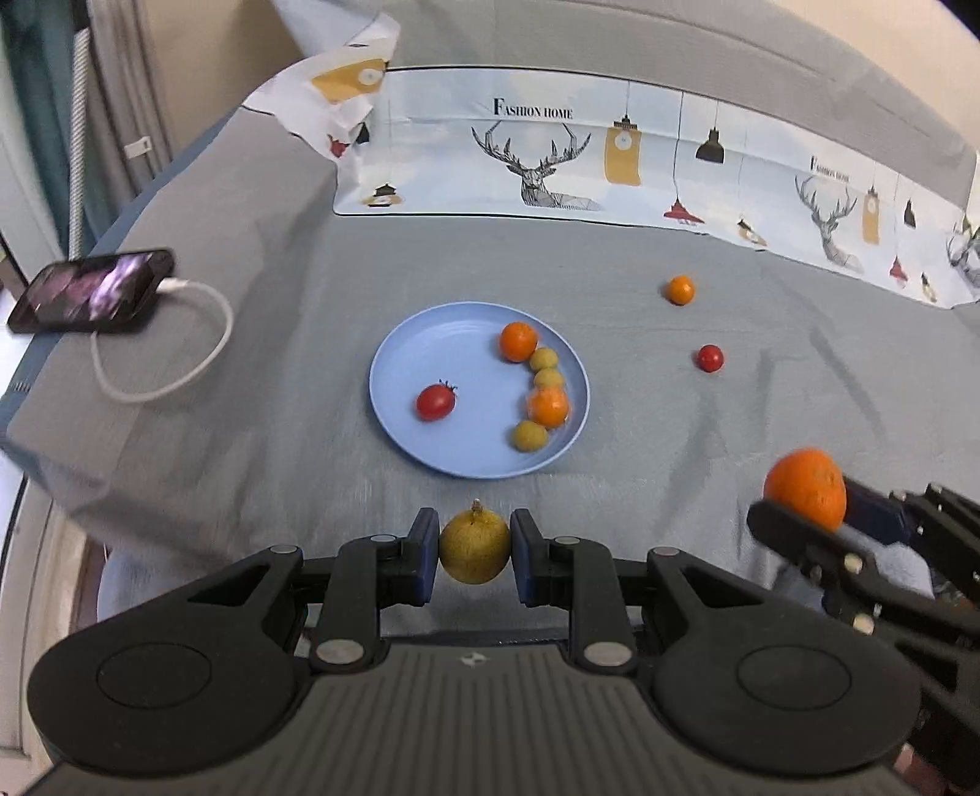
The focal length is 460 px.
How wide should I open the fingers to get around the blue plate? Roughly 19.5 cm.
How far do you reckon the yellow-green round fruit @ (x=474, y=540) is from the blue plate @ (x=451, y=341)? 33.5 cm or so.
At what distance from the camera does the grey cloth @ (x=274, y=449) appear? The depth is 36.0 cm.
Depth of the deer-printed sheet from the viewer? About 62.7 cm.
